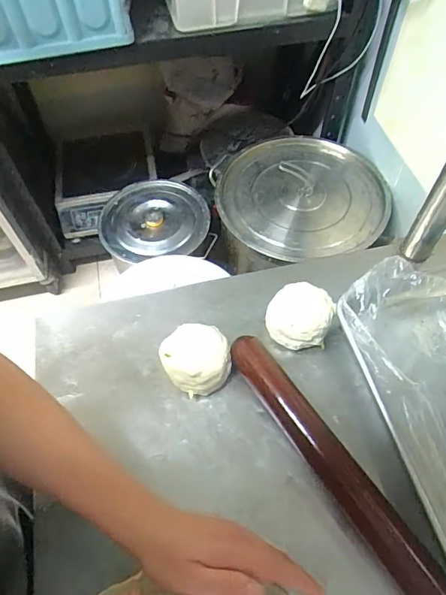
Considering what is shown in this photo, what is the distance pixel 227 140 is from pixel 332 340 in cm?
113.9

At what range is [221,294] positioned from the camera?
21.19 inches

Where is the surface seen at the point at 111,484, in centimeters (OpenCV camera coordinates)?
(-9.3, 15.6, 35.4)

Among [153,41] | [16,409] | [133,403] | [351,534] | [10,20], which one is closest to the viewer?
[16,409]

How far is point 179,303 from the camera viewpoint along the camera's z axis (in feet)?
1.793

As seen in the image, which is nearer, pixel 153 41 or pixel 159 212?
pixel 153 41

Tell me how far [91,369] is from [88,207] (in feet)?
3.518

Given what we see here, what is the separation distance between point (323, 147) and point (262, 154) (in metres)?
0.189

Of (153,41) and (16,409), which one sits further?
(153,41)

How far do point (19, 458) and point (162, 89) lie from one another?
4.824 ft

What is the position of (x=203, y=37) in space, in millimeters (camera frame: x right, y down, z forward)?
(-45, -607, 994)

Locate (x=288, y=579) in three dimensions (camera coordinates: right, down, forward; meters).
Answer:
(0.052, 0.224, 0.338)

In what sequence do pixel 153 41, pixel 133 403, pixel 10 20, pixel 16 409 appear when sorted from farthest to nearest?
pixel 153 41
pixel 10 20
pixel 133 403
pixel 16 409

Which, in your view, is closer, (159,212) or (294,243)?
(294,243)

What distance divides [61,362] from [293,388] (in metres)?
0.277

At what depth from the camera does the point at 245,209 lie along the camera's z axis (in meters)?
1.176

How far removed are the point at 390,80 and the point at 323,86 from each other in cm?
17.5

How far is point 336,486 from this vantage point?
42.4cm

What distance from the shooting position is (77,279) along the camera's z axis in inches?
65.58

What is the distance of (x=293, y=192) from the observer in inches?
46.33

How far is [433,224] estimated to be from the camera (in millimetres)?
521

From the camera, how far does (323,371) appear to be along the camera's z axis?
50.1 cm

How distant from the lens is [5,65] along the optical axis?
0.995 meters
